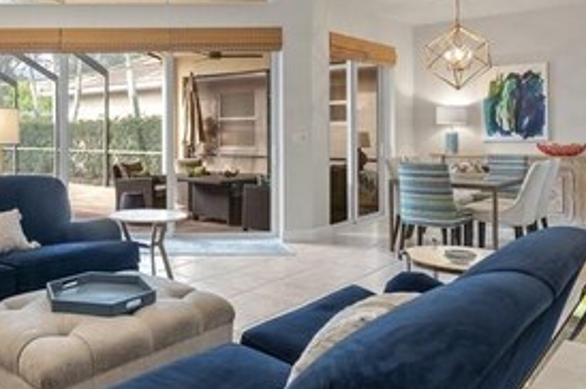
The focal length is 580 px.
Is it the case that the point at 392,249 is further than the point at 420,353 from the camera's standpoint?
Yes

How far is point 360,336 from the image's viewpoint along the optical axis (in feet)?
3.66

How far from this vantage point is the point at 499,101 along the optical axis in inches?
340

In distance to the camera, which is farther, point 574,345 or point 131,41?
point 131,41

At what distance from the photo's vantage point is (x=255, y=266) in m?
5.47

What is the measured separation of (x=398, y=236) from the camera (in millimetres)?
6268

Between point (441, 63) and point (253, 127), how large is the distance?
3052 mm

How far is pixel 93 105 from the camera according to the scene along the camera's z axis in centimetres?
631

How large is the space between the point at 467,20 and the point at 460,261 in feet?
19.7

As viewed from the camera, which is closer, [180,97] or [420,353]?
[420,353]

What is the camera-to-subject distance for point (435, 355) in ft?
3.40

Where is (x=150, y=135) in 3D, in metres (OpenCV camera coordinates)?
(-1.66, -0.68, 6.51)

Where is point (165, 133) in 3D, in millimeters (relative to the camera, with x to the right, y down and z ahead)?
(-1440, -685, 6342)

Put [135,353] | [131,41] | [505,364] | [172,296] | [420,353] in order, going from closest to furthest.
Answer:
[420,353] < [505,364] < [135,353] < [172,296] < [131,41]

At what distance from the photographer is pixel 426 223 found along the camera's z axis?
5.40 meters

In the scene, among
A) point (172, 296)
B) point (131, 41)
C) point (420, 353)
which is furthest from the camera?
point (131, 41)

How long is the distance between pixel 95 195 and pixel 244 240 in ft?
6.00

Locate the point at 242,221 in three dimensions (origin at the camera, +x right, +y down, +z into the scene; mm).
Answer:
(-647, 303, 7046)

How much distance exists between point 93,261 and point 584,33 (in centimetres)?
708

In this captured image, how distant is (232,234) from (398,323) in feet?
18.7

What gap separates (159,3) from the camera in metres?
5.96

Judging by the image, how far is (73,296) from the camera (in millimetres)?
2510

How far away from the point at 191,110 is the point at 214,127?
44cm
